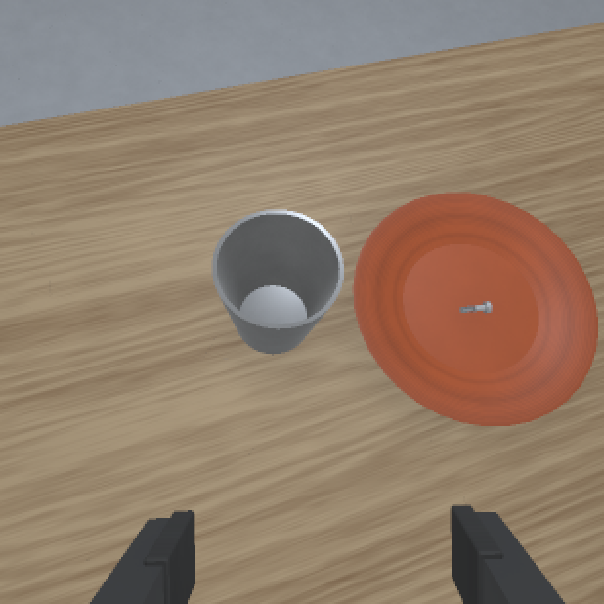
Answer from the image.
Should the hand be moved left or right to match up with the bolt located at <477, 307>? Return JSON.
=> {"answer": "right"}
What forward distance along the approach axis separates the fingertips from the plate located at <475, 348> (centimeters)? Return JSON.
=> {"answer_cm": 29.9}
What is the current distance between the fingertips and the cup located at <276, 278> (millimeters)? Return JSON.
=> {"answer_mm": 304}
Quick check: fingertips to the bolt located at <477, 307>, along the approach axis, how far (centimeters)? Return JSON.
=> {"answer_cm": 30.7}
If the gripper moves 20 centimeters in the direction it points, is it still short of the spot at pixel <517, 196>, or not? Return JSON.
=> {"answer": true}
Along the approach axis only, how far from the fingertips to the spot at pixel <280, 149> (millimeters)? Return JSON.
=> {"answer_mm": 365}
